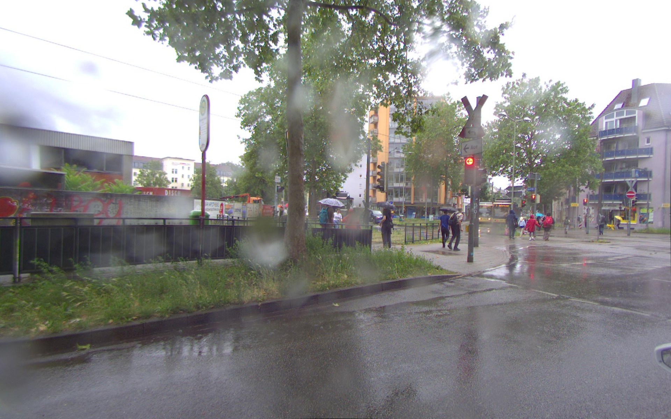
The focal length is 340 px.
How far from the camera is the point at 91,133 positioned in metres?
19.4

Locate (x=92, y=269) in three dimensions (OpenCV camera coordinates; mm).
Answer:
(-3769, 840, 5271)

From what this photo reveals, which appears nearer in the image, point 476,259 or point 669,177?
point 476,259

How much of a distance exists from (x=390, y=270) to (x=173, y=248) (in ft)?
15.2

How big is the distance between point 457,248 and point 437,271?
6104 mm

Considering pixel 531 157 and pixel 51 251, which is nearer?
pixel 51 251

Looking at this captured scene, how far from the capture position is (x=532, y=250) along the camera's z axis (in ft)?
63.8

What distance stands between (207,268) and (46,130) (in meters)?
17.7

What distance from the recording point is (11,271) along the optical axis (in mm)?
5466

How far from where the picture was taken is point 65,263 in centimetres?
581

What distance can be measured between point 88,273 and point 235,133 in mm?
22398

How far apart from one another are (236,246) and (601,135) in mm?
55381

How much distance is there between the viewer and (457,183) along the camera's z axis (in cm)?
1080

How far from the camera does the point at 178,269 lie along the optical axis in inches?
252

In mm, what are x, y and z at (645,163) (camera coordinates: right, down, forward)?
(38156, -5747, 42686)

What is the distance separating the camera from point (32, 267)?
5.51 metres

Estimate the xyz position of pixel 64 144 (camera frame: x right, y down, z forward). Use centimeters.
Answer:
(-1474, -350, 1852)

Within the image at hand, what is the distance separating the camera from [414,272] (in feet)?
25.3

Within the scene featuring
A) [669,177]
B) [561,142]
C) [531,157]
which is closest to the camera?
[561,142]

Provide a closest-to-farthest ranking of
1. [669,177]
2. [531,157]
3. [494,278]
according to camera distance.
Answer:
1. [494,278]
2. [531,157]
3. [669,177]

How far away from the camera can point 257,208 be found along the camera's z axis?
3756cm

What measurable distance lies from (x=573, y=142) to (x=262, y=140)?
1185 inches

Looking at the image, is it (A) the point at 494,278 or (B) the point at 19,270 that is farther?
(A) the point at 494,278
